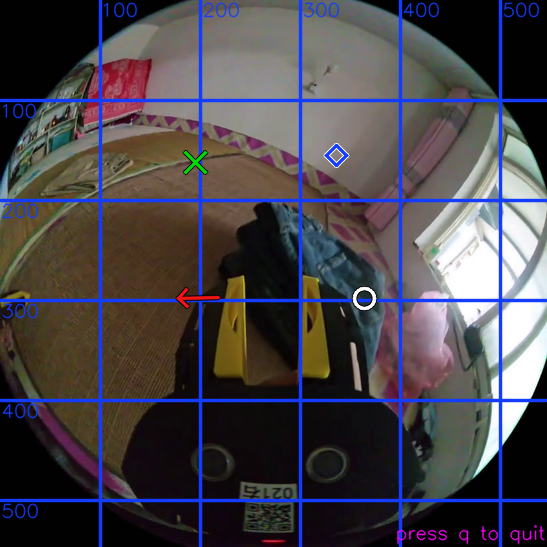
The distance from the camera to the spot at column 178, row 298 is 13 in.
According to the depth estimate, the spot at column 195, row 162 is 36 in from the camera.
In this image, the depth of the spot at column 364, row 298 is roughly 16 in.
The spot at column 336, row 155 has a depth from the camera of 65 in.
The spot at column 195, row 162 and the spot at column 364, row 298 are 51 in apart.
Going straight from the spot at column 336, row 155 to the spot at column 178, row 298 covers 92 in.
